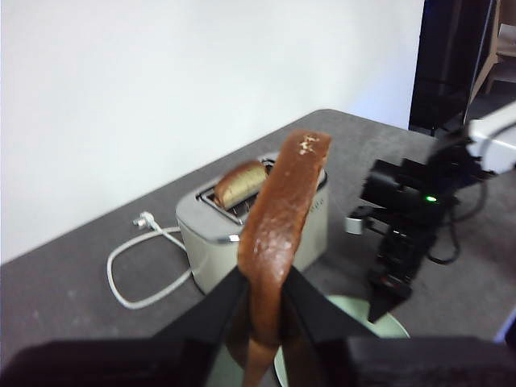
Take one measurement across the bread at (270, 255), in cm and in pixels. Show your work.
Real size: about 1.6 cm
Edges: (239, 248), (292, 261)
Size in the image = sqrt((292 - 239)^2 + (261 - 248)^2) = 55 px
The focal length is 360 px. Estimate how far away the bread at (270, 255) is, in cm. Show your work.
Distance = focal length * real size / size in the image = 360 * 1.6 / 55 = 10.5 cm
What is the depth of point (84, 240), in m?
0.810
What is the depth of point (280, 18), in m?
1.008
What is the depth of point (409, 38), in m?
1.505
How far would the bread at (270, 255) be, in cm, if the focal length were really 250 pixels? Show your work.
Distance = focal length * real size / size in the image = 250 * 1.6 / 55 = 7.3 cm
